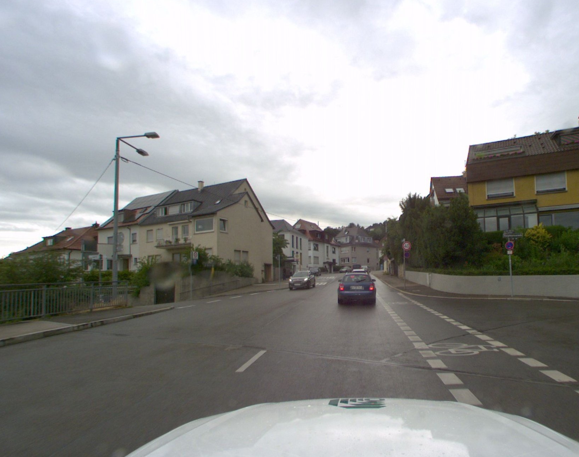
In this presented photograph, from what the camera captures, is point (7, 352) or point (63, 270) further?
point (63, 270)

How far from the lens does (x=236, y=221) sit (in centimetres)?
3733

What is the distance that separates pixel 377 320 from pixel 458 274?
1238 cm

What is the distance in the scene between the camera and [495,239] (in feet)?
67.0

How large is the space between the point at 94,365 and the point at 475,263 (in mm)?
20389

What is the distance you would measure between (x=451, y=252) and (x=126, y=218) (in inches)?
1598

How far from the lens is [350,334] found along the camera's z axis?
7.93 m

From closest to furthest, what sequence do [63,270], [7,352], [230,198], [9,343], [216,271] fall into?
1. [7,352]
2. [9,343]
3. [63,270]
4. [216,271]
5. [230,198]

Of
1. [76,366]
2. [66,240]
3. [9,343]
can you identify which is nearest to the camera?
[76,366]

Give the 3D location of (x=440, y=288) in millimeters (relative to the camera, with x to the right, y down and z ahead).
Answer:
(9649, 3720, 20437)

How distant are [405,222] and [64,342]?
1079 inches

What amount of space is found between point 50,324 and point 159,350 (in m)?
6.59

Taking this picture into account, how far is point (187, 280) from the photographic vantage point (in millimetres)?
30752

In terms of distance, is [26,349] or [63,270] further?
[63,270]

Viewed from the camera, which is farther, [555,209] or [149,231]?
[149,231]

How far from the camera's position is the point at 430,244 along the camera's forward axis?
23.3 m

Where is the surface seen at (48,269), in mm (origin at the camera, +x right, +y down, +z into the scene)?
(-9964, 1848, 16634)

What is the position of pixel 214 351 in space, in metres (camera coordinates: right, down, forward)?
(-1.41, 2.38, 6.86)

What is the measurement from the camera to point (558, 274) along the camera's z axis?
16.3 m

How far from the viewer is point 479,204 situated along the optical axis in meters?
24.2

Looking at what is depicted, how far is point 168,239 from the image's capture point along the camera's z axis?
41.1m

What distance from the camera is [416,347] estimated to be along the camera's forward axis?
6267 millimetres

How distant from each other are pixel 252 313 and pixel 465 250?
1421cm
